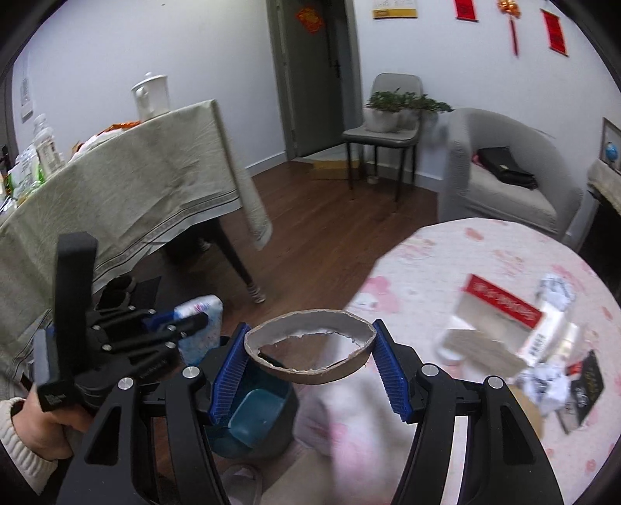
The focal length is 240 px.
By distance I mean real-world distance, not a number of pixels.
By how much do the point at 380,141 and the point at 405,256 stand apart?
3.642 ft

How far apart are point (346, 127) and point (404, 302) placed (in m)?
3.034

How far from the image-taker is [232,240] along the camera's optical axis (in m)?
1.269

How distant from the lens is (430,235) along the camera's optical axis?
28.2 centimetres

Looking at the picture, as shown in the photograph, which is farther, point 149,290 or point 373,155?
point 373,155

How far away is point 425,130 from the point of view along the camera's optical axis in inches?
51.08

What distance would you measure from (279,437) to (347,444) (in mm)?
373

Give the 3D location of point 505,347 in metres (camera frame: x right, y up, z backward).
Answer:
(0.138, -0.060, -0.117)

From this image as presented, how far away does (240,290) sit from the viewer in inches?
38.46

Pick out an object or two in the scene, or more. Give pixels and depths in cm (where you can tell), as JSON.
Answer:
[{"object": "packet", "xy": [211, 333], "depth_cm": 23.4}, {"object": "squashed brown cardboard tape-roll ring", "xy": [311, 356]}, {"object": "bin", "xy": [252, 424], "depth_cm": 55.4}, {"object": "pink-flowered cloth", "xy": [485, 272]}, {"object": "red-and-white torn carton", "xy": [501, 307], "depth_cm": 13.9}, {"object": "grey armchair", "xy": [501, 171], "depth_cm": 78.6}]

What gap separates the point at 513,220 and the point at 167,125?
48.44 inches

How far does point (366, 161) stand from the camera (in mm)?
1736

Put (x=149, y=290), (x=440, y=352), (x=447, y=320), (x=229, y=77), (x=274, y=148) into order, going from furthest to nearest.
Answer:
(x=274, y=148), (x=229, y=77), (x=149, y=290), (x=447, y=320), (x=440, y=352)

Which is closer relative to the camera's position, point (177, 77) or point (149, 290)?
point (149, 290)

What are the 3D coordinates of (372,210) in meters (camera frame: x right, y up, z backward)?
(0.370, 0.310, -1.361)

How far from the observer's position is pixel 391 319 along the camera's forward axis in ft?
0.651

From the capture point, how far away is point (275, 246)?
3.899ft

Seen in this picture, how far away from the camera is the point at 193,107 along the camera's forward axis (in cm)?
40.1
